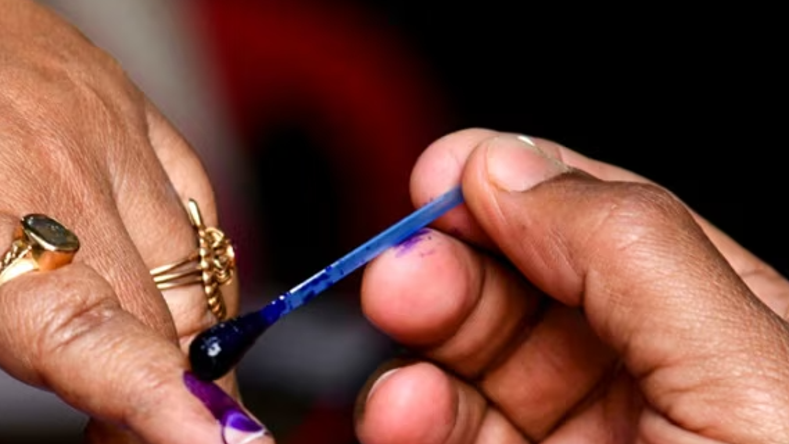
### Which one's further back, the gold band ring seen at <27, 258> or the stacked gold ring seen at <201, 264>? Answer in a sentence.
Of the gold band ring seen at <27, 258> and the stacked gold ring seen at <201, 264>, the one sitting further away is the stacked gold ring.

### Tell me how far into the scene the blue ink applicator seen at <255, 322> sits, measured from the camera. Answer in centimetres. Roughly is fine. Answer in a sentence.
From the viewpoint of this photo, the blue ink applicator seen at <255, 322> is 30 centimetres away.

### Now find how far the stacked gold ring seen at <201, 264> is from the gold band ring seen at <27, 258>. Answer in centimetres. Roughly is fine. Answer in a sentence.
Between the gold band ring seen at <27, 258> and the stacked gold ring seen at <201, 264>, the distance is 5 centimetres.

